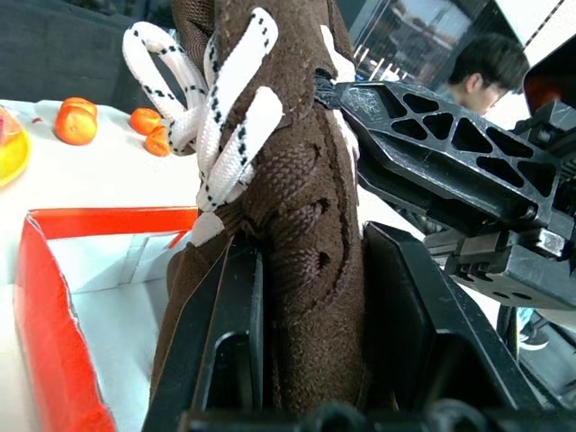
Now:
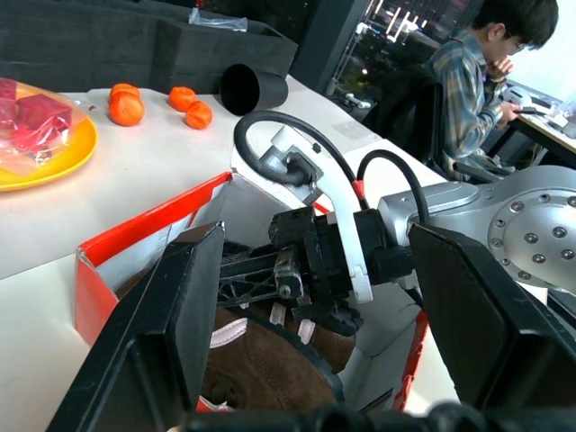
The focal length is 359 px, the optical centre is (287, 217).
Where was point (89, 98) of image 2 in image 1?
[36, 109]
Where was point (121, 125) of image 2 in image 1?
[68, 143]
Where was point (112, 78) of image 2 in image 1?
[68, 91]
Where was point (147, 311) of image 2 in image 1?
on the gripper
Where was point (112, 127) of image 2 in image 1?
[57, 143]
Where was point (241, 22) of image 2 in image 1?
hidden
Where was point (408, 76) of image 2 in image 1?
hidden
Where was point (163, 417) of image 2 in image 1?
on the gripper
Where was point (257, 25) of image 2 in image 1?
hidden
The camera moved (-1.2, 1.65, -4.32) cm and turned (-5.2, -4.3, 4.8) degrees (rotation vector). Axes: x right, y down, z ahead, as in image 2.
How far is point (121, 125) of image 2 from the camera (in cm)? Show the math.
Match in image 1: (68, 143)
Lens distortion: small
Without the rotation = (68, 143) rotated by (5.2, 4.3, -4.8) degrees = (93, 130)
Disparity in x = 93 - 121 = -28 px
Pixels from centre = 93 - 287 = -194 px
Depth = (focal length * move right - pixels from centre * move ahead) / disparity = (359 * (-1.2) - (-194) * (-4.32)) / (-28) = (-430.8 - 838.08) / (-28) = -1268.88 / (-28) = 45.3 cm
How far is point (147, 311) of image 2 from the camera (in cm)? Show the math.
Match in image 1: it moves with the camera, so can't triangulate
Depth ≈ 6.4 cm
